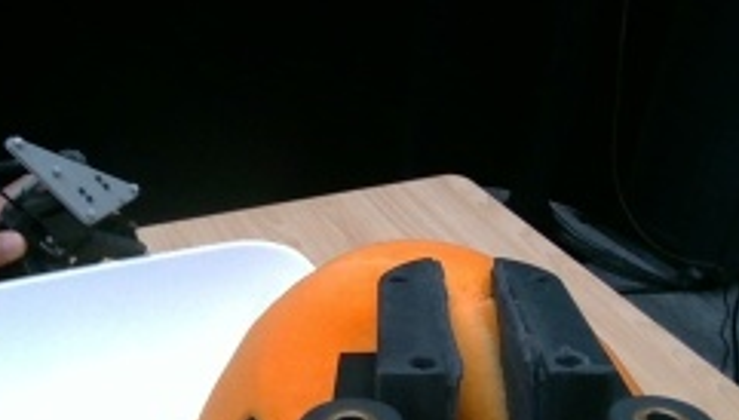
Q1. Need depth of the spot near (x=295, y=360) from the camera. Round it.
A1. 12 cm

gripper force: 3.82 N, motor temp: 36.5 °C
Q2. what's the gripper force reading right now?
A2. 3.82 N

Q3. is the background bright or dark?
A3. very dark

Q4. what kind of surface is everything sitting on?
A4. it looks like a light wood-grain tabletop.

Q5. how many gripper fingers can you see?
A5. two

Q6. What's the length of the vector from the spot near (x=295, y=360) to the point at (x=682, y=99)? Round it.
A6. 173 cm

